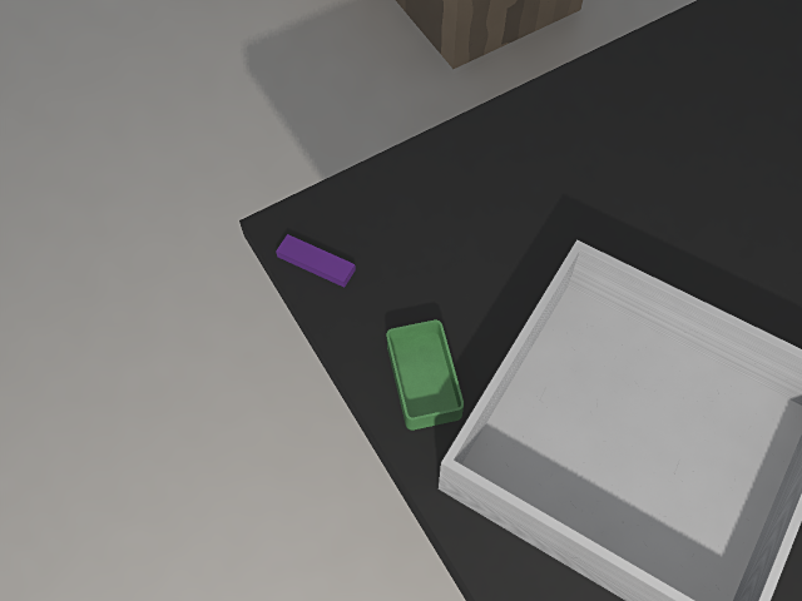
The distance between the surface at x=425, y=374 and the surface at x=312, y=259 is 14cm.
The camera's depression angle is 62°.
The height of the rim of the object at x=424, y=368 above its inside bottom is 2cm.
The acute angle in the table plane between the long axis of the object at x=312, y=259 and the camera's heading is 62°.
